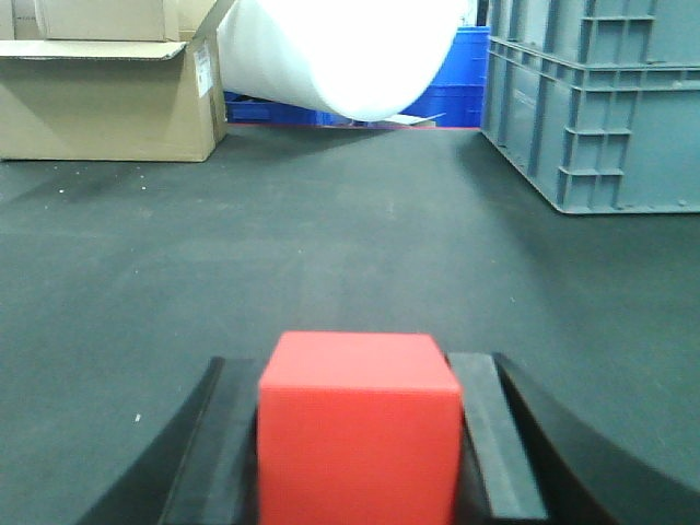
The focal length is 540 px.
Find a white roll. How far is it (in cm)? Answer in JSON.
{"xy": [339, 55], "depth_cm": 116.2}
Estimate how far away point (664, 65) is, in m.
0.76
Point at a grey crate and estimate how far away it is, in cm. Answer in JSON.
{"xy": [596, 111], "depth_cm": 80.0}
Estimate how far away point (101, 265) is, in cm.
74.5
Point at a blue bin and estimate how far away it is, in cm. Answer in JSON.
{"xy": [453, 71], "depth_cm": 159.2}
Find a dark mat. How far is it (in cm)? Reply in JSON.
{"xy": [351, 241], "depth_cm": 80.4}
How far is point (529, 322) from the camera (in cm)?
60.7
